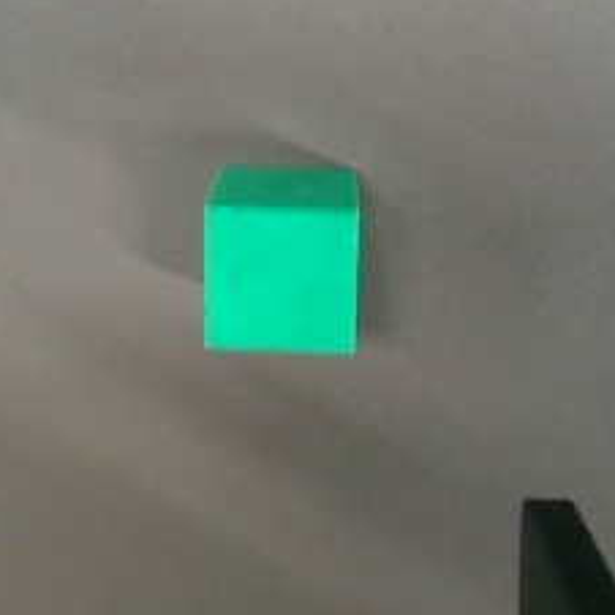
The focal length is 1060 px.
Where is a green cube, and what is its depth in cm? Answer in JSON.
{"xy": [287, 262], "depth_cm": 21.9}
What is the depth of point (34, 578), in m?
0.298
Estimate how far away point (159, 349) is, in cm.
27.6
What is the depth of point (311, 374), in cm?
27.5
